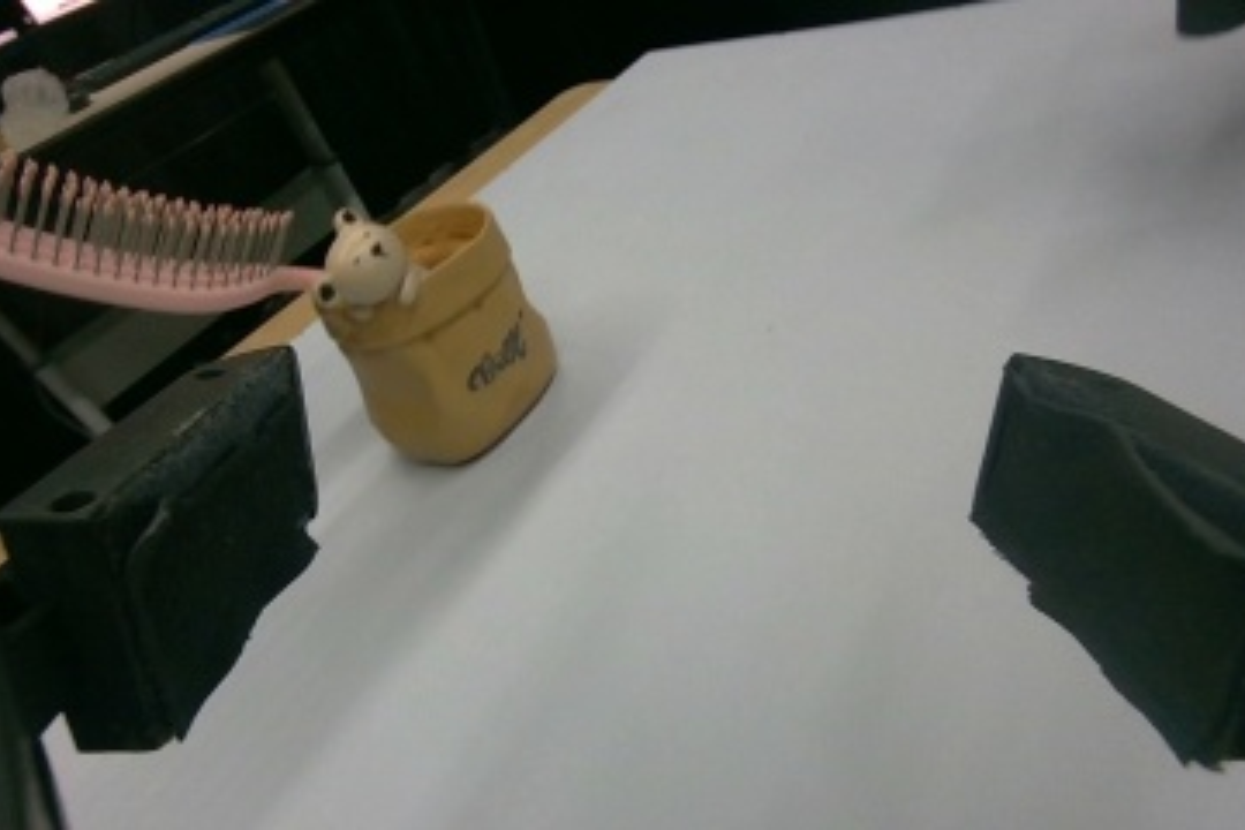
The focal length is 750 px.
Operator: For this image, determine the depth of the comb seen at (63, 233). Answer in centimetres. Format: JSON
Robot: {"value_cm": 20.9}
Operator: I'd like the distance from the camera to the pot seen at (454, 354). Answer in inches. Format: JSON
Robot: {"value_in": 11.0}
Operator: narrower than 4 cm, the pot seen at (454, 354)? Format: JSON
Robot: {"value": false}
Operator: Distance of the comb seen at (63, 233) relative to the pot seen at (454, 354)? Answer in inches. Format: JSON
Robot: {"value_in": 4.8}
